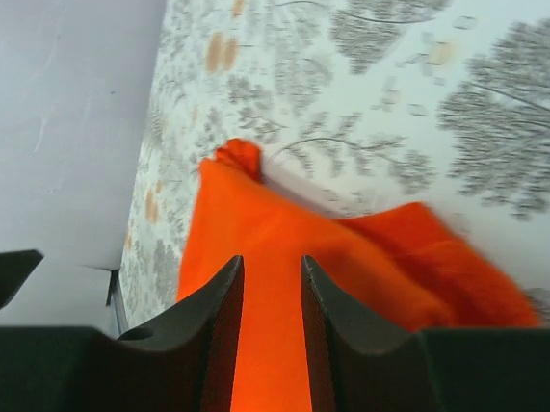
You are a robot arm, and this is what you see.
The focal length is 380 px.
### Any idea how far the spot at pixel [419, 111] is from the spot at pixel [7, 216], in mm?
679 mm.

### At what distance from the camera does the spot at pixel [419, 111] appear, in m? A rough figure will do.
0.16 m.

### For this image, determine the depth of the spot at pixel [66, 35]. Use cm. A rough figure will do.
54 cm.

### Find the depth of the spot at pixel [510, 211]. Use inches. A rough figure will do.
5 in.

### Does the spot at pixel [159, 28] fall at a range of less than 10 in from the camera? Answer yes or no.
No.

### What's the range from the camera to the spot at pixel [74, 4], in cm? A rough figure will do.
53 cm.

